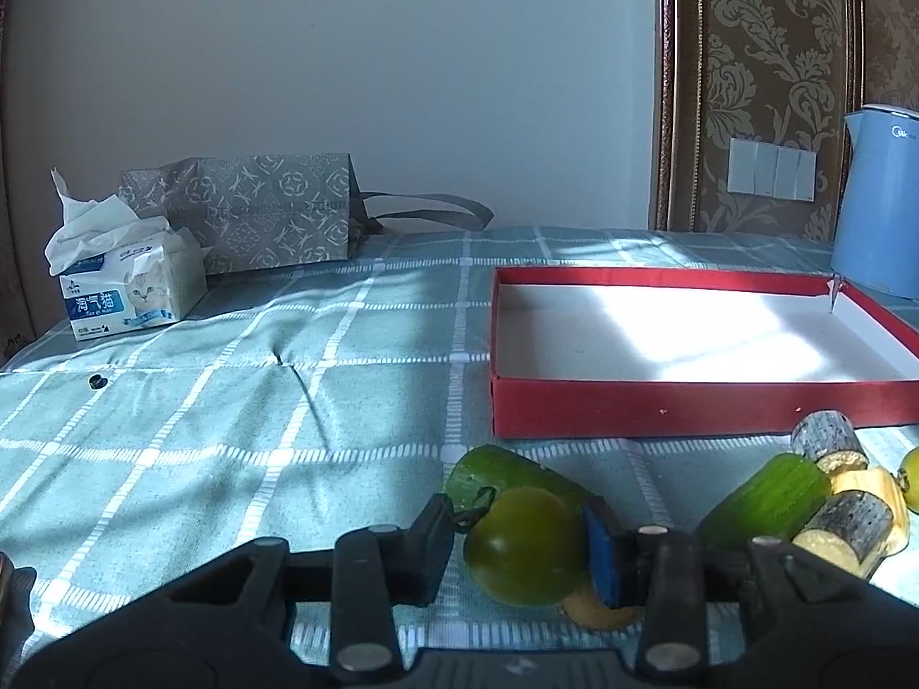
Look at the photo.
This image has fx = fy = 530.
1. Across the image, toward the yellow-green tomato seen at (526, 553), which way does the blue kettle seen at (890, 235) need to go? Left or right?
left
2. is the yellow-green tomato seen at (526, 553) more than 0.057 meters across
nope
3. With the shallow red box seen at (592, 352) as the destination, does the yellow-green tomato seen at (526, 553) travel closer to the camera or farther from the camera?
farther
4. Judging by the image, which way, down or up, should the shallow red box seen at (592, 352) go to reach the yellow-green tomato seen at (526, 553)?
down
